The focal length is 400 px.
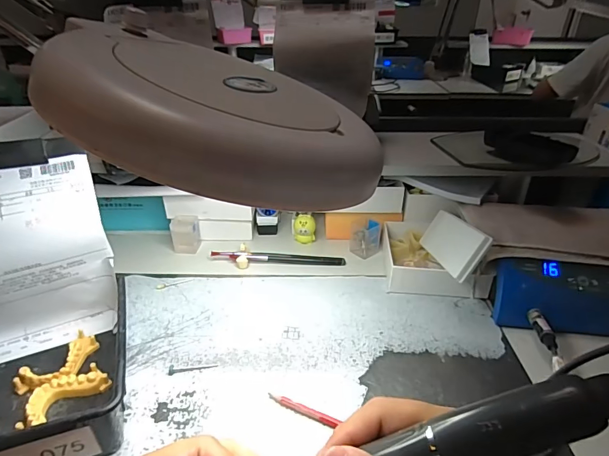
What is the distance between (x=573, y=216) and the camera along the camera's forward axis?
20.29 inches

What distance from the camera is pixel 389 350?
43.0 cm

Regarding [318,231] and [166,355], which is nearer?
[166,355]

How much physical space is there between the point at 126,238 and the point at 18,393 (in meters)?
0.283

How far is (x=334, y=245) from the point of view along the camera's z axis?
2.030ft

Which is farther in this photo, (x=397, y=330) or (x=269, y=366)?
(x=397, y=330)

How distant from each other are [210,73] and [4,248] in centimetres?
29.0

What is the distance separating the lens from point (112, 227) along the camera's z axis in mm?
640

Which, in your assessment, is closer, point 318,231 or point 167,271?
point 167,271

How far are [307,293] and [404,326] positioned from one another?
12.8cm

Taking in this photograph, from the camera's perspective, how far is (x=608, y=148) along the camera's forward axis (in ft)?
1.939

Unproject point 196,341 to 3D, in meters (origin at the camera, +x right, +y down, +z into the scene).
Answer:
(-0.121, 0.127, 0.446)

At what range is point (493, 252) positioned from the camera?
465mm

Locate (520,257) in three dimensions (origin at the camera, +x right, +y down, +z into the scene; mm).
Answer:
(247, 34, 454)

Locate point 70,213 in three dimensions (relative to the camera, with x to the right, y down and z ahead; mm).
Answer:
(-235, -14, 399)

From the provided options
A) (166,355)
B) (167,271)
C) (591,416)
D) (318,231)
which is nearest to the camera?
(591,416)

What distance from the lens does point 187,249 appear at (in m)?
0.599

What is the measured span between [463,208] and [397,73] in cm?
154.3

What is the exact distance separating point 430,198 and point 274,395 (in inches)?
14.37

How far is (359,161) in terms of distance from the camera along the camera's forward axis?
0.252 meters

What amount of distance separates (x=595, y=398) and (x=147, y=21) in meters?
0.679

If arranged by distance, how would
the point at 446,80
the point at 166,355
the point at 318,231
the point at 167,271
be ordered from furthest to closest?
1. the point at 446,80
2. the point at 318,231
3. the point at 167,271
4. the point at 166,355

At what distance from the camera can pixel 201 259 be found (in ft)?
1.943
